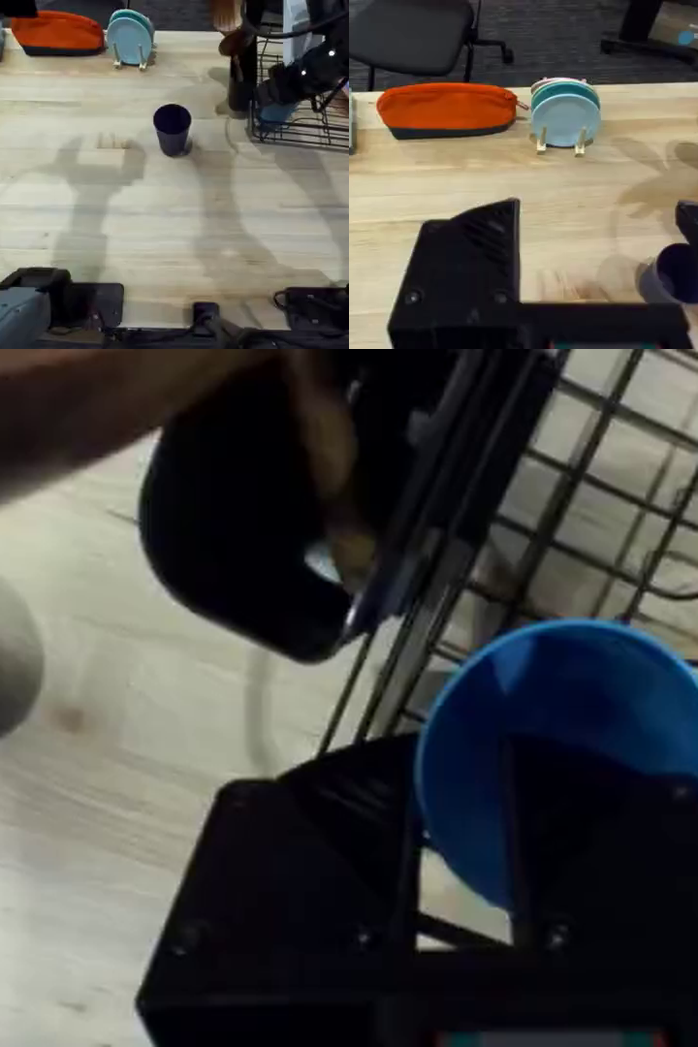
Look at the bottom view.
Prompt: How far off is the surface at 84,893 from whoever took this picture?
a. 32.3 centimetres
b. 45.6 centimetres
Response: a

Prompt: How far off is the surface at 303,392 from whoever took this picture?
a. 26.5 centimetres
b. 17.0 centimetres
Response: b

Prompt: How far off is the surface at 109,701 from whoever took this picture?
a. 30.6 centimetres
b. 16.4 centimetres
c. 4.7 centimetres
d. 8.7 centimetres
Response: a

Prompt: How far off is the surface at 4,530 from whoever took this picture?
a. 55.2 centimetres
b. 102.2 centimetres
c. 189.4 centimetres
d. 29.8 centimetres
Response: d

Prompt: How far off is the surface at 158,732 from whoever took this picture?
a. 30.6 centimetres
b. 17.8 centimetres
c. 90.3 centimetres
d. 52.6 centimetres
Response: a

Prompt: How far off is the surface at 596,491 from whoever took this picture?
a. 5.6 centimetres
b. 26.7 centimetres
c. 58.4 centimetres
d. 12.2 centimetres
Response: b

